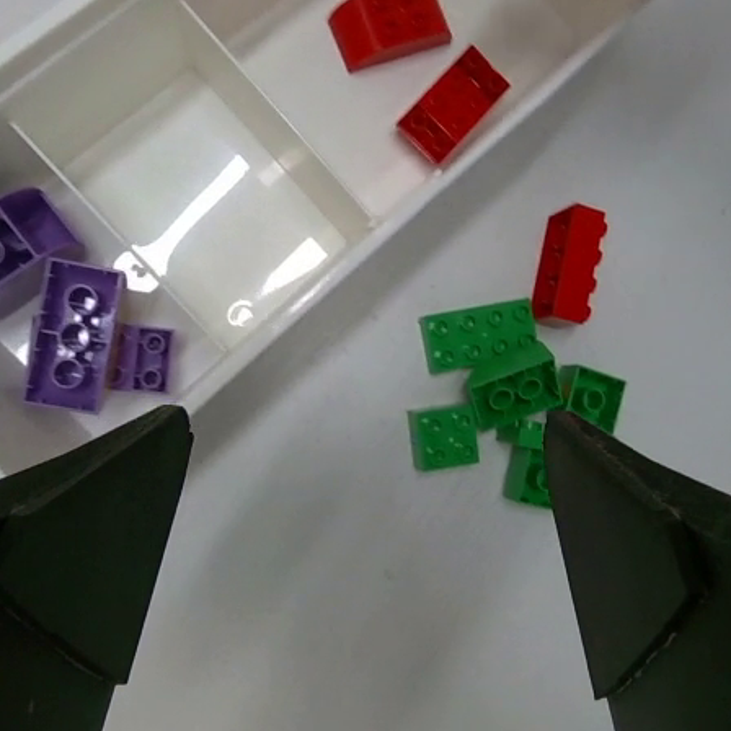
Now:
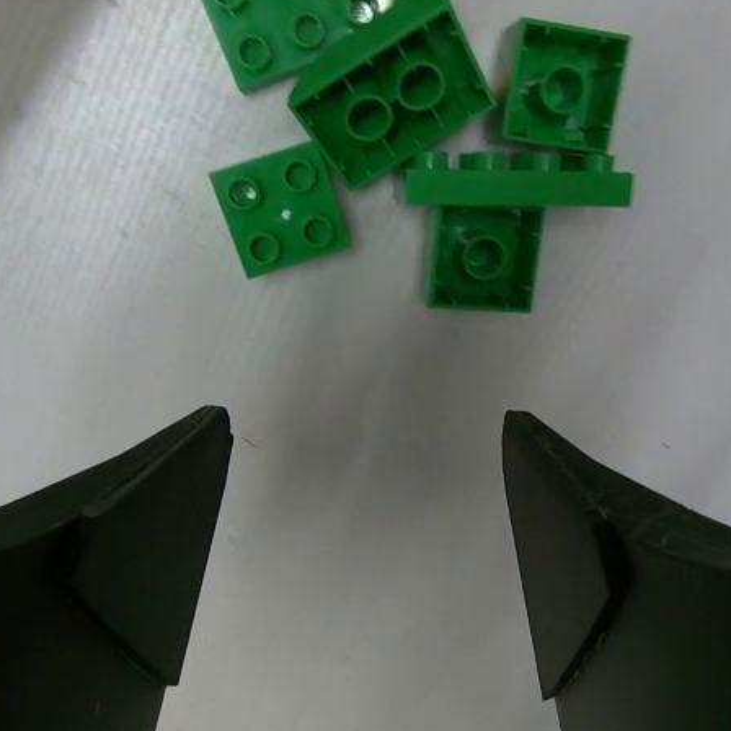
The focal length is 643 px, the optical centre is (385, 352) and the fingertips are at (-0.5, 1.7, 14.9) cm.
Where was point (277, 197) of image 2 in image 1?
[448, 430]
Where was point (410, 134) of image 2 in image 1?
[517, 409]
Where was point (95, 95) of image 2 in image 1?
[354, 361]
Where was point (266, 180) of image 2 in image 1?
[443, 421]
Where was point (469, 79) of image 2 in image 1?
[552, 388]
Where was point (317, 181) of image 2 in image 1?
[469, 426]
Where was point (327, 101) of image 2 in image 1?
[483, 388]
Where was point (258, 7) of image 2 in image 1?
[450, 336]
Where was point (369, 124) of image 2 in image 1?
[499, 401]
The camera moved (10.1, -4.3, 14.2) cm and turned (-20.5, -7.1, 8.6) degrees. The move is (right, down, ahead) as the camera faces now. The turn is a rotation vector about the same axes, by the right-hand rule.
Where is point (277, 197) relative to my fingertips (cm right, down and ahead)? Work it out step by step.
In image 1: (448, 430)
Lens distortion: small
With the camera's turn undone = (448, 430) rotated by (20.5, 7.1, -8.6) degrees = (527, 179)
Shift in x = 527 − 277 = 250 px
Pixels from centre = 527 − 385 = 142 px
Depth = (focal length × move right − pixels from centre × move ahead) / shift = (643 × 10.1 − 142 × 14.2) / 250 = (6494.3 − 2016.4) / 250 = 4477.9 / 250 = 17.9 cm
Right of the camera = (x − centre x) × depth / focal length = (277 − 385) × 17.9 / 643 = -3.0 cm
Down from the camera = (y − centre y) × depth / focal length = (197 − 352) × 17.9 / 643 = -4.3 cm
Offset = (right, down, depth) − fingertips = (-3.0, -4.3, 17.9) − (-0.5, 1.7, 14.9) = (-2.5, -6.0, 3.0) cm
Between the fingers? no
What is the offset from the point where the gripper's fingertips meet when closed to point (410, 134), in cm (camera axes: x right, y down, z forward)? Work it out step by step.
In image 1: (517, 409)
Lens distortion: small
With the camera's turn undone = (517, 409) rotated by (20.5, 7.1, -8.6) degrees = (600, 144)
Shift in x = 600 − 410 = 190 px
Pixels from centre = 600 − 385 = 215 px
Depth = (focal length × move right − pixels from centre × move ahead) / shift = (643 × 10.1 − 215 × 14.2) / 190 = (6494.3 − 3053) / 190 = 3441.3 / 190 = 18.1 cm
Right of the camera = (x − centre x) × depth / focal length = (410 − 385) × 18.1 / 643 = 0.7 cm
Down from the camera = (y − centre y) × depth / focal length = (134 − 352) × 18.1 / 643 = -6.1 cm
Offset = (right, down, depth) − fingertips = (0.7, -6.1, 18.1) − (-0.5, 1.7, 14.9) = (1.2, -7.8, 3.2) cm
Between the fingers? no
